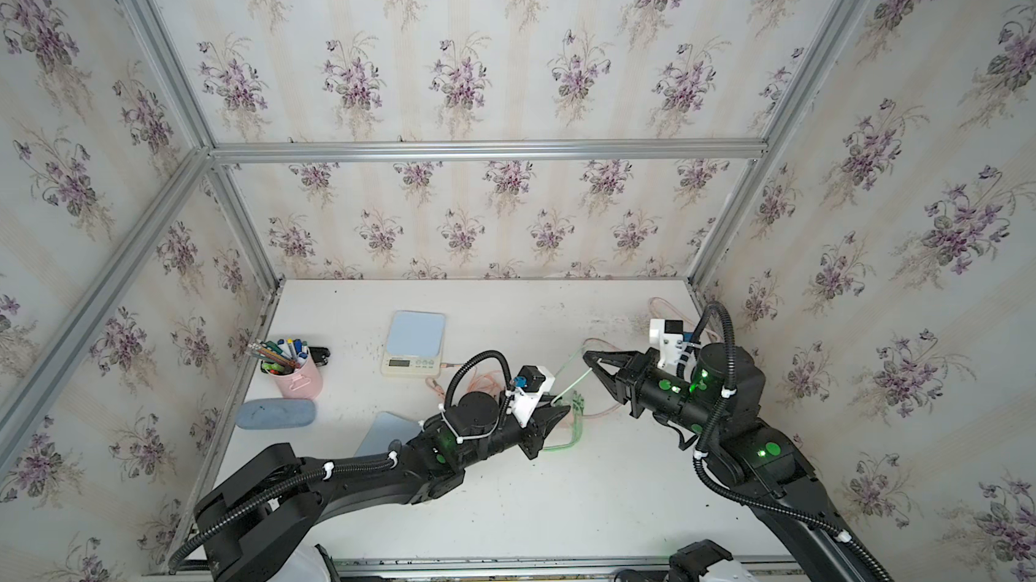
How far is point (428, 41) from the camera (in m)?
0.833
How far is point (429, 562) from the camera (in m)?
0.806
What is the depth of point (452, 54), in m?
0.854
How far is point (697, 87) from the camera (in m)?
0.899
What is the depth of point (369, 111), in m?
0.926
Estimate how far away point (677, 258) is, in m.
1.223
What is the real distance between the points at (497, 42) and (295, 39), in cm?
37.2
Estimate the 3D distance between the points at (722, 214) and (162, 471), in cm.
133.7
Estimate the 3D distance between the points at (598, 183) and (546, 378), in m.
0.617
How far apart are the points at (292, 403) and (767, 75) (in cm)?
115.8
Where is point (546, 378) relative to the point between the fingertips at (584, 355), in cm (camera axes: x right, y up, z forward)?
-6.2, -3.1, -3.1
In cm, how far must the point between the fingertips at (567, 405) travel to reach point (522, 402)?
11.8
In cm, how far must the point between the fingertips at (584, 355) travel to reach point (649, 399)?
12.0
